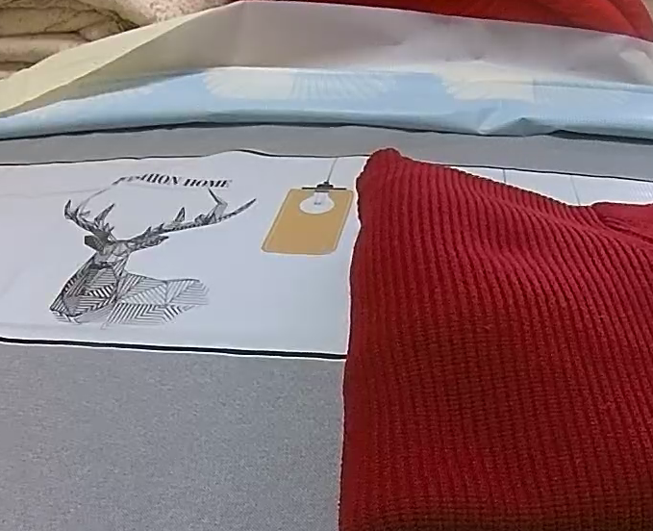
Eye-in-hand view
- Checking: how far is the surface at (317, 425) from my camera right now in m?
= 0.388
- Please tell me the depth of the light blue sheet at (492, 101) as seen from the camera. [m]
= 0.818
- depth from camera for the surface at (425, 296)
[m]
= 0.336
- Is a grey bed sheet in the frame?
= yes
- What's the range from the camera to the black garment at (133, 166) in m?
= not found
